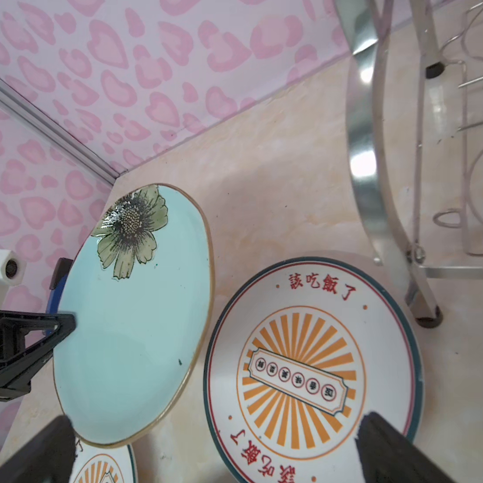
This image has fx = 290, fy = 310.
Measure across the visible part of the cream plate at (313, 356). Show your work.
Real size ≈ 17.3 cm
Edge pixels: (237, 476), (384, 289)
Size in the image = √((384 - 237)² + (476 - 289)²) = 238 px
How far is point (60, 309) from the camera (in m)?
0.30
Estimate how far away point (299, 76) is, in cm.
43.7
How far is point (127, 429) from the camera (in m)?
0.19
